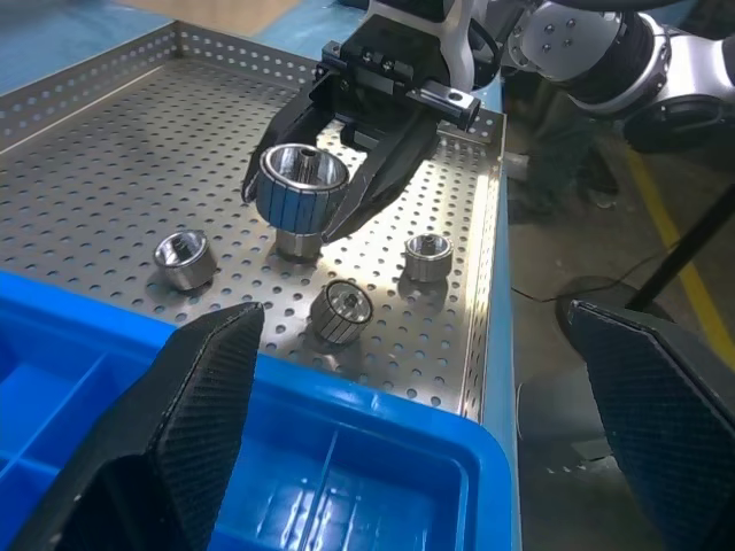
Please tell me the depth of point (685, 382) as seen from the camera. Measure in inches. 2.6
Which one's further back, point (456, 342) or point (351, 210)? point (456, 342)
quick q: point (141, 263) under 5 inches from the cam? no
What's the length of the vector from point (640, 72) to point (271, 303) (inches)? 11.0
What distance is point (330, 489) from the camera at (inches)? 8.2
